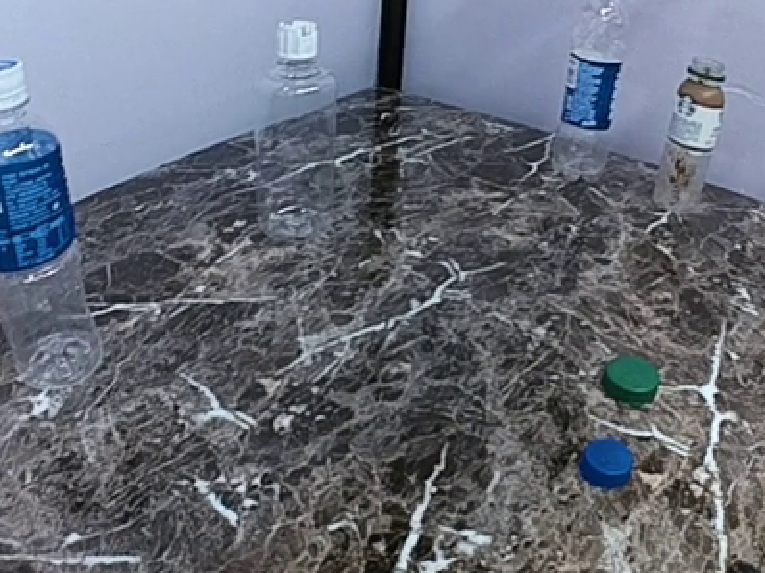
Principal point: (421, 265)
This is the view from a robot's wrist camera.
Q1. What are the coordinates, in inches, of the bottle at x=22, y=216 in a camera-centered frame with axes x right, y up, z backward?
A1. (-8.6, 1.0, -12.4)

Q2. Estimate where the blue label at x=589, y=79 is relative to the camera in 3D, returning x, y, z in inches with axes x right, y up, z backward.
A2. (6.9, 7.7, -26.2)

